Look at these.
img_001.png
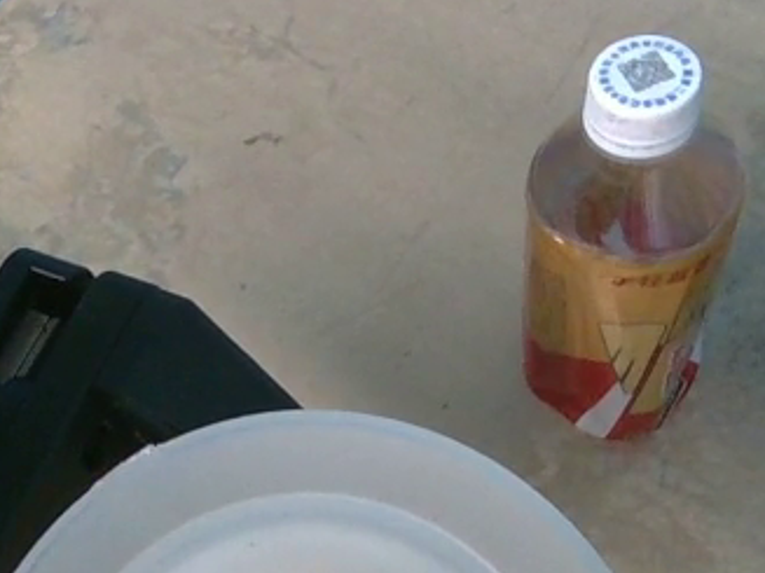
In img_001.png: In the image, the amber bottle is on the right.
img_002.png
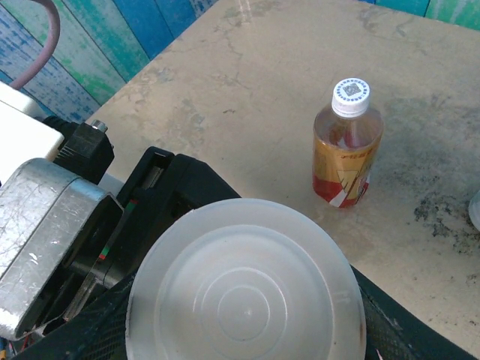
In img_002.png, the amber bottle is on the right.
